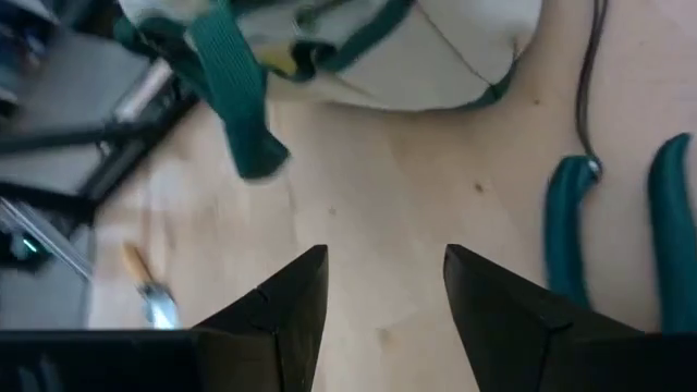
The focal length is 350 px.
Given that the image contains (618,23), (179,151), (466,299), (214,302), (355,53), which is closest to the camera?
(466,299)

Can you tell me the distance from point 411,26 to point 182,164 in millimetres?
357

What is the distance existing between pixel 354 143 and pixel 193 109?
274 millimetres

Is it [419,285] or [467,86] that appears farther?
[419,285]

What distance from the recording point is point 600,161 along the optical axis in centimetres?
15.2

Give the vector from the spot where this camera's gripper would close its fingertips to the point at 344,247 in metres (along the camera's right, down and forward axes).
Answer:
(-0.014, 0.013, 0.122)

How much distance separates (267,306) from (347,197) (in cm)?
17.4

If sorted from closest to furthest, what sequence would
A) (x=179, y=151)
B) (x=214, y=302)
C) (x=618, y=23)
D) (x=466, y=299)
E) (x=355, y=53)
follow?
1. (x=466, y=299)
2. (x=355, y=53)
3. (x=618, y=23)
4. (x=214, y=302)
5. (x=179, y=151)

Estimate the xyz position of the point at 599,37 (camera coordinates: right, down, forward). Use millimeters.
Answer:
(117, -76, 163)

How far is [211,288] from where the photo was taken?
31.6cm

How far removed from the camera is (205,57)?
3.61 inches

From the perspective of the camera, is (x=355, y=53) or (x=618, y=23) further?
(x=618, y=23)

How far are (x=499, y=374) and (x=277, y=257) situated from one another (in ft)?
0.705

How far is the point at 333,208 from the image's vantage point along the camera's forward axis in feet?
0.804

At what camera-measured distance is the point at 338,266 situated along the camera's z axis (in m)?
0.231

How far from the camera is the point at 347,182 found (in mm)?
242

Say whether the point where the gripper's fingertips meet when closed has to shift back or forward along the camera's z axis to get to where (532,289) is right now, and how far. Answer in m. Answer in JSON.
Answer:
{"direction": "back", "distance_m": 0.036}

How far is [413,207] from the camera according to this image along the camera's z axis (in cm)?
20.5

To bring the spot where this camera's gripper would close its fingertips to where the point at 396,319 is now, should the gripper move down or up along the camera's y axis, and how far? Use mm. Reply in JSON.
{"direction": "down", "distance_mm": 48}

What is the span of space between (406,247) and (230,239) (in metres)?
0.180

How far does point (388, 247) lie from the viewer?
8.26 inches

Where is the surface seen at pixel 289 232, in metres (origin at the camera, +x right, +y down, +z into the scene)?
(-0.047, 0.025, 0.268)

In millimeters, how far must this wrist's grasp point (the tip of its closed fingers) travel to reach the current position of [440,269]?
88

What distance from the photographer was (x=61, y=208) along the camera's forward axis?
52.9 cm

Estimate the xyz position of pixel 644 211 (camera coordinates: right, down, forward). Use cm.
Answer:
(11.7, 0.5, 13.9)

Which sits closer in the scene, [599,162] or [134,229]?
[599,162]

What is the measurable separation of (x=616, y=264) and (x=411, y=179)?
10.7 cm
